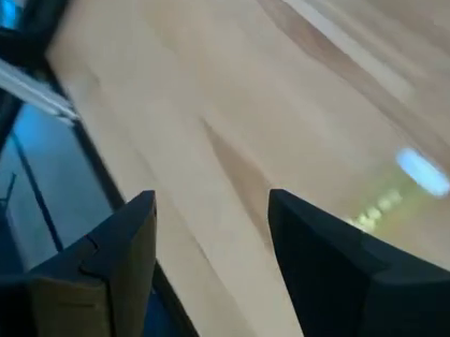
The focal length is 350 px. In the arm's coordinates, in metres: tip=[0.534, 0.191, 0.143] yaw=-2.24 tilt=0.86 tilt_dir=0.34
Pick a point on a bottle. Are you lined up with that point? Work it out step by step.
Bottle: pixel (394, 196)
Going straight down, the gripper lands at: (361, 186)
Gap right in the image: about 0.017 m
Gap up in the image: about -0.005 m
Image right, in the arm's axes = (cos(yaw), sin(yaw)) = (cos(-2.24), sin(-2.24)) = (-0.620, -0.784)
Image up, in the arm's axes = (-sin(yaw), cos(yaw)) = (0.784, -0.620)
Move = gap right * image right + gap up * image up = 0.017 * (-0.620, -0.784) + (-0.005) * (0.784, -0.620) = (-0.014, -0.010) m
New position = tip + move = (0.534, 0.191) + (-0.014, -0.010) = (0.520, 0.181) m
Distance to move = sqrt((-0.014)^2 + (-0.010)^2) = 0.017 m
Lined up (within 0.02 m)? 0.017 < 0.02, so yes
